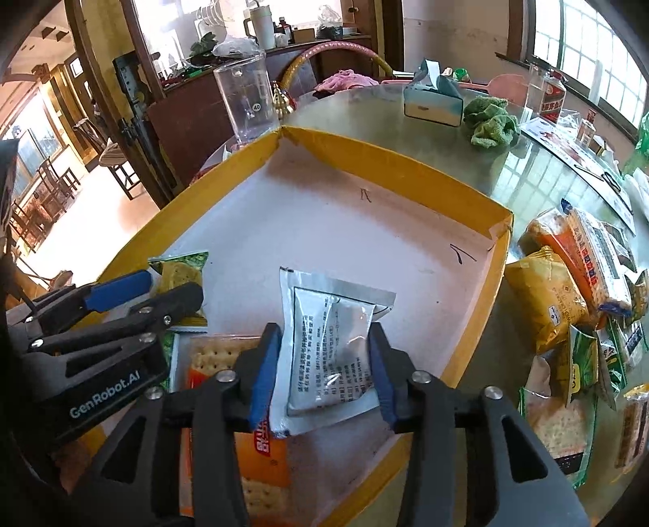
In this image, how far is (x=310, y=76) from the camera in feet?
3.307

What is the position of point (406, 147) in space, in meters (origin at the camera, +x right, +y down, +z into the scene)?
(0.103, -0.147, 0.268)

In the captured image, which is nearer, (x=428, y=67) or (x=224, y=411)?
(x=224, y=411)

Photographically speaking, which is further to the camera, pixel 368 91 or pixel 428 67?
pixel 368 91

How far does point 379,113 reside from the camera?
32.7cm

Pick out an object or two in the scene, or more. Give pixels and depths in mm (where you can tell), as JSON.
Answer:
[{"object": "orange cracker pack", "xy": [264, 454], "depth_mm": 94}, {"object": "silver packet", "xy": [329, 357], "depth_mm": 113}, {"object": "tissue box", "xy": [432, 101], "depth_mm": 272}, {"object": "clear measuring cup", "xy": [243, 101]}, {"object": "shallow yellow-rimmed tray", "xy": [385, 162], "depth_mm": 188}, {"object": "green cloth", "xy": [491, 122], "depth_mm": 246}]

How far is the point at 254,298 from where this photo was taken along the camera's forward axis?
16.7cm

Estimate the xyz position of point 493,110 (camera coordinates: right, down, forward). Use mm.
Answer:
(254, -232, 248)

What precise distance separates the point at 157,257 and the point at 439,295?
0.228 m

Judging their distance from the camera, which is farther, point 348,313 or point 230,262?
point 230,262

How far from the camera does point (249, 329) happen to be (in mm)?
154

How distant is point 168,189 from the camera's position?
1.049m

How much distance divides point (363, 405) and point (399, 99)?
46.6cm

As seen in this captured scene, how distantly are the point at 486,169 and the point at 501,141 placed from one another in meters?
0.081

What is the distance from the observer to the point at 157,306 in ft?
0.347

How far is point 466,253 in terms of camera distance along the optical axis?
0.166 metres

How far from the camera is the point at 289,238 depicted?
7.58 inches

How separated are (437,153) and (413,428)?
294 millimetres
